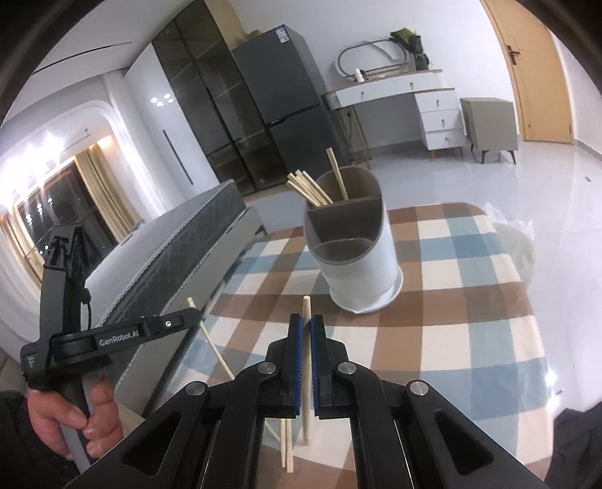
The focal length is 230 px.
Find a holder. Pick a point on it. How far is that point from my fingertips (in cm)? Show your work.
Where the fingertips would meet: at (308, 325), depth ~ 12.9 cm
Holder: at (354, 245), depth ~ 27.6 cm
Ahead = object depth - fingertip depth = 27.6 - 12.9 = 14.7 cm
Right of the fingertips ~ 5.6 cm
Down from the fingertips ~ -5.6 cm
Straight-line distance = sqrt(ahead**2 + right**2 + down**2) = sqrt(14.7**2 + 5.6**2 + (-5.6)**2) = 16.7 cm
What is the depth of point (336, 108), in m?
1.471
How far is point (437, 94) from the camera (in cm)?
115.6
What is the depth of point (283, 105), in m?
1.478
